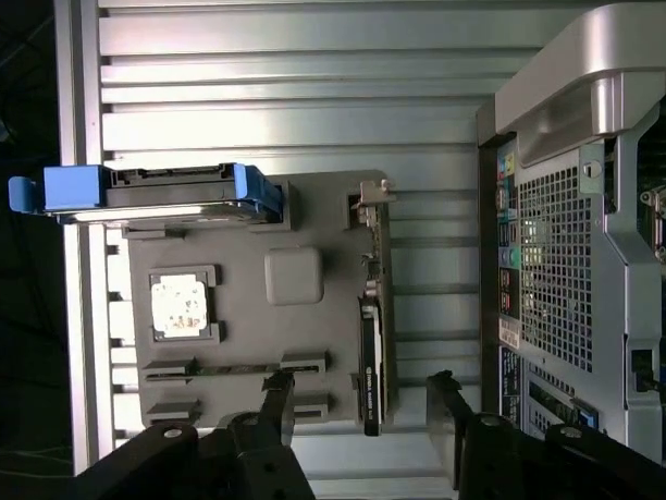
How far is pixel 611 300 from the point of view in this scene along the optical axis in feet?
0.668

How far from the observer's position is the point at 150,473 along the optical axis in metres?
0.086

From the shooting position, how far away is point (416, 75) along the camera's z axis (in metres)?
0.360

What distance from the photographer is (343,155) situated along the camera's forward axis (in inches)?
14.27

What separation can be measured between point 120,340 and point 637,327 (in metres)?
0.375

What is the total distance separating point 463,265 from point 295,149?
6.79 inches

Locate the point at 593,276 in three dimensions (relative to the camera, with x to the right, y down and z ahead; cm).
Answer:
(13.5, 1.3, 21.8)

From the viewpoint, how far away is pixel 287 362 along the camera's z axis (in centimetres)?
33.9

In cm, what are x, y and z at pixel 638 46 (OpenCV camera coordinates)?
(13.8, -9.2, 19.2)

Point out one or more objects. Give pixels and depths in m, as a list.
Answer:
- computer case (556, 263): 0.256 m
- gpu (373, 317): 0.284 m
- processor chip (184, 305): 0.345 m
- tray (318, 222): 0.358 m
- blue-framed hard drive (155, 197): 0.209 m

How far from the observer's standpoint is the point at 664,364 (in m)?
0.342

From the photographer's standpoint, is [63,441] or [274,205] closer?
[274,205]

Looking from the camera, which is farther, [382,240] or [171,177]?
[382,240]

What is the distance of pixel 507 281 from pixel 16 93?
1467 millimetres

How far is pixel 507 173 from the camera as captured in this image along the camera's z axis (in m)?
0.323

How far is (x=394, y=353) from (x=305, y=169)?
17.3 centimetres

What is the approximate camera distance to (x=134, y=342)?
37.3 centimetres

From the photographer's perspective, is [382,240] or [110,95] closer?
[382,240]
